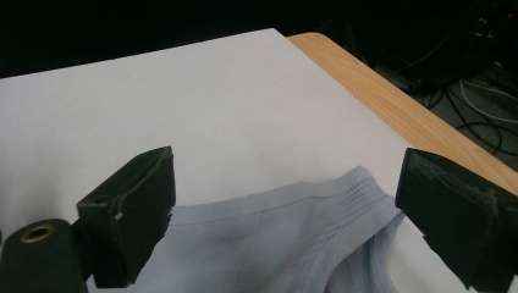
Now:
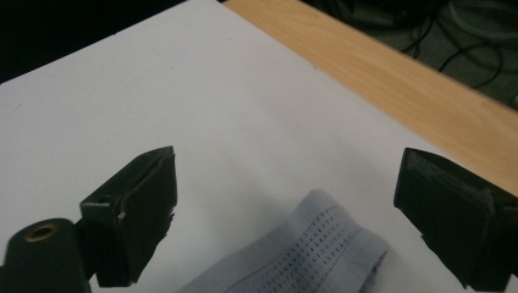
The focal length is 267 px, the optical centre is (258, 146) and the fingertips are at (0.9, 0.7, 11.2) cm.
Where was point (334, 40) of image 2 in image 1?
[368, 83]
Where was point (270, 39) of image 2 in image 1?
[321, 71]
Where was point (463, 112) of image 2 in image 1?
[460, 153]
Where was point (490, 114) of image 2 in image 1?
[480, 158]
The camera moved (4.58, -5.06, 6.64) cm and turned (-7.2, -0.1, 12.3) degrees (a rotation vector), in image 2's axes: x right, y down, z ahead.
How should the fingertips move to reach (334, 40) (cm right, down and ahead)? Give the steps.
Match in image 1: (368, 83)
Lens distortion: small
Corrected for the turn = (368, 83) rotated by (7.2, 0.1, -12.3) degrees = (353, 23)
Shift in x = 353 - 334 = 19 px
Pixels from centre = 353 - 258 = 95 px
Depth = (focal length · move right - pixels from centre · move ahead) / shift = (267 · 4.58 - 95 · 6.64) / 19 = (1222.86 - 630.8) / 19 = 592.06 / 19 = 31.2 cm
Right of the camera = (x - centre x) · depth / focal length = (334 - 258) · 31.2 / 267 = 8.9 cm
Down from the camera = (y - centre y) · depth / focal length = (40 - 146) · 31.2 / 267 = -12.4 cm
Offset = (right, down, depth) - fingertips = (8.9, -12.4, 31.2) - (0.9, 0.7, 11.2) = (8.0, -13.1, 20.0) cm
Between the fingers? no
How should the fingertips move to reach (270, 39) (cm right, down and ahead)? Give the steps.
Match in image 1: (321, 71)
Lens distortion: small
Corrected for the turn = (321, 71) rotated by (7.2, 0.1, -12.3) degrees = (303, 21)
Shift in x = 303 - 270 = 33 px
Pixels from centre = 303 - 258 = 45 px
Depth = (focal length · move right - pixels from centre · move ahead) / shift = (267 · 4.58 - 45 · 6.64) / 33 = (1222.86 - 298.8) / 33 = 924.06 / 33 = 28.0 cm
Right of the camera = (x - centre x) · depth / focal length = (270 - 258) · 28.0 / 267 = 1.3 cm
Down from the camera = (y - centre y) · depth / focal length = (39 - 146) · 28.0 / 267 = -11.2 cm
Offset = (right, down, depth) - fingertips = (1.3, -11.2, 28.0) - (0.9, 0.7, 11.2) = (0.4, -11.9, 16.8) cm
Between the fingers? no
